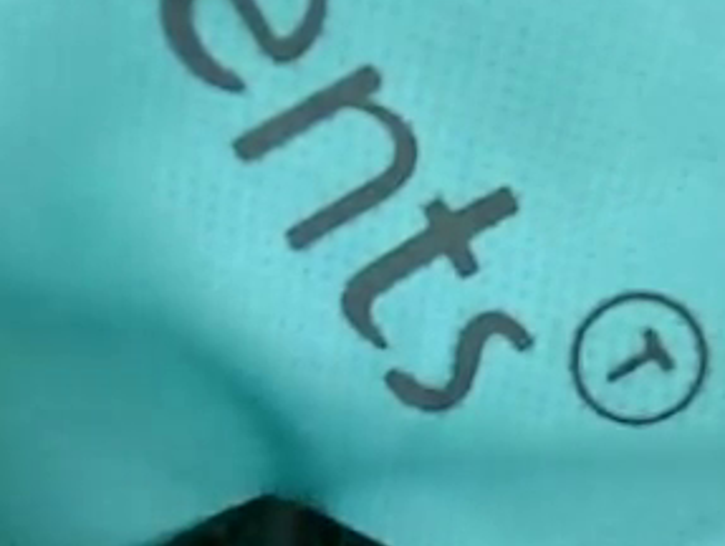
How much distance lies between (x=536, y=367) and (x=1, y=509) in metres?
0.06

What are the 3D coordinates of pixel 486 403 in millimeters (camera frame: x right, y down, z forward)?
(12, 13, 113)

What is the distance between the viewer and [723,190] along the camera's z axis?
4.16 inches

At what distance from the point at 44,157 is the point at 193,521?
0.04 meters

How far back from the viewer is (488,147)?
4.08 inches

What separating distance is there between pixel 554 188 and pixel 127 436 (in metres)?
0.05

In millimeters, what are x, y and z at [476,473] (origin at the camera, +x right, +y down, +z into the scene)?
(12, 21, 117)

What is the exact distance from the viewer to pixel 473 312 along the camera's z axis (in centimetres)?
10.9

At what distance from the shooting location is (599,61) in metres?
0.10

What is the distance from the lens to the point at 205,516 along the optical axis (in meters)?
0.12

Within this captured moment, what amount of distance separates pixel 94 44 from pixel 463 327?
42 mm

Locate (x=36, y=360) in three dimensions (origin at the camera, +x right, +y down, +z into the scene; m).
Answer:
(-0.032, 0.009, 0.111)

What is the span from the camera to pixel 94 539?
0.390 ft

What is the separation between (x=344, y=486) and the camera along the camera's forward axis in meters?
0.12

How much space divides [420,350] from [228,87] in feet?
0.10

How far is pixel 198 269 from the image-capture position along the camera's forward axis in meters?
0.11

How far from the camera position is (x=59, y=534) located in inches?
4.64
